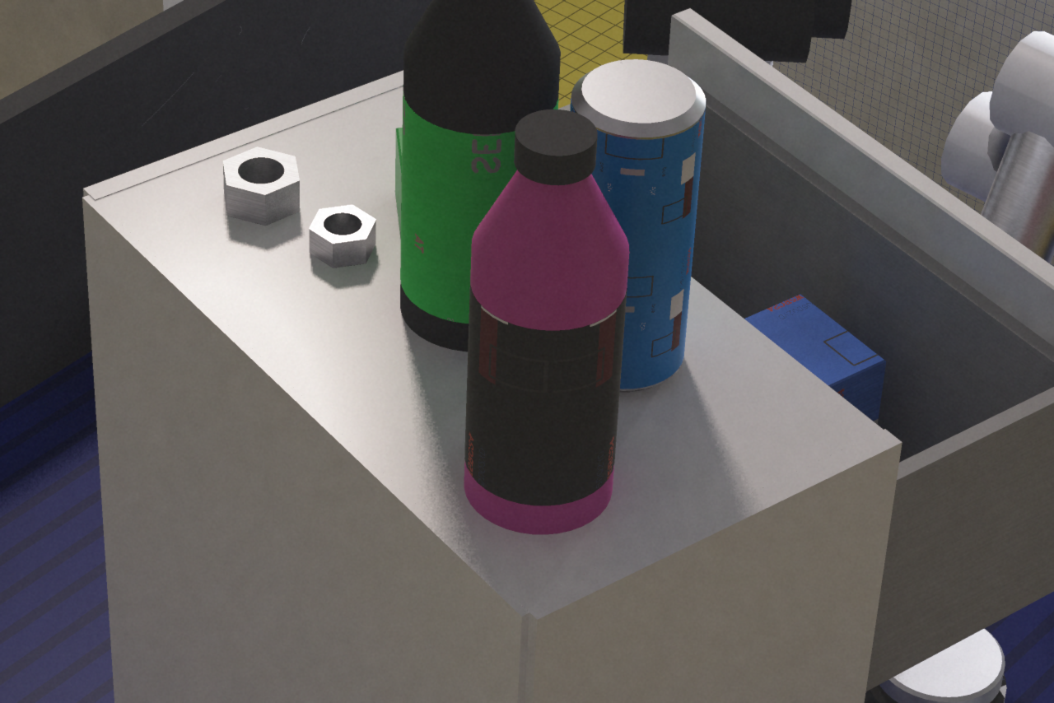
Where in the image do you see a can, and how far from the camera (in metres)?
[649,200], 1.217 metres

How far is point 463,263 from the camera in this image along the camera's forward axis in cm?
127.1

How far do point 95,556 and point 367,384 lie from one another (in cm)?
70.3

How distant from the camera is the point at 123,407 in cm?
142.3

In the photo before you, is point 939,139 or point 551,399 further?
point 939,139

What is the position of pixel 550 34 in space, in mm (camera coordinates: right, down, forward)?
(9, -126, 1240)

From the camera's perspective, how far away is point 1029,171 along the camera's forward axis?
5.758 feet

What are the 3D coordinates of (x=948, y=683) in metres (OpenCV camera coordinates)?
(0.234, 0.185, 1.728)

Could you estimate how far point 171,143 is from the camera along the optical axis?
207.4 centimetres

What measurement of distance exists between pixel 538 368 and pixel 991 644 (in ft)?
2.19

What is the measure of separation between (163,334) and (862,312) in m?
0.34

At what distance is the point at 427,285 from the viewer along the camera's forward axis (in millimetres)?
1286

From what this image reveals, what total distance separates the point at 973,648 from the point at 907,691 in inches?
2.11

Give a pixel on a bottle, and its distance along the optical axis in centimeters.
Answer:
(545,336), 115.0 centimeters

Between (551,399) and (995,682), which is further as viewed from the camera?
(995,682)

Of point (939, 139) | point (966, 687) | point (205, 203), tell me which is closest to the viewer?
point (205, 203)

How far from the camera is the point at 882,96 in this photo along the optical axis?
251.5 centimetres

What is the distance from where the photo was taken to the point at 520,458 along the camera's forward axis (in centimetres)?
118.8

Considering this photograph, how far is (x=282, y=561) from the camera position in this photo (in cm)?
133.8
